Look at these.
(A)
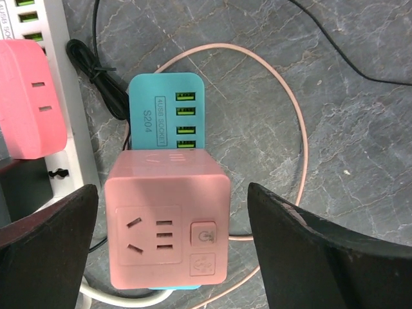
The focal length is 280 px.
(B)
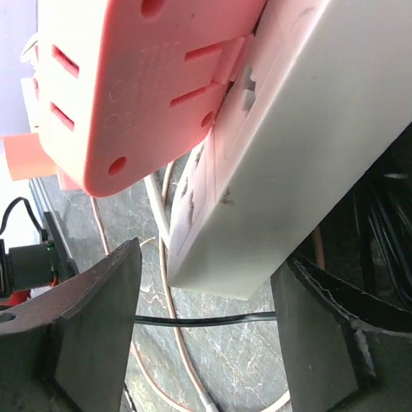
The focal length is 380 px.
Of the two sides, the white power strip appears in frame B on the right.
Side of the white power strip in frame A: left.
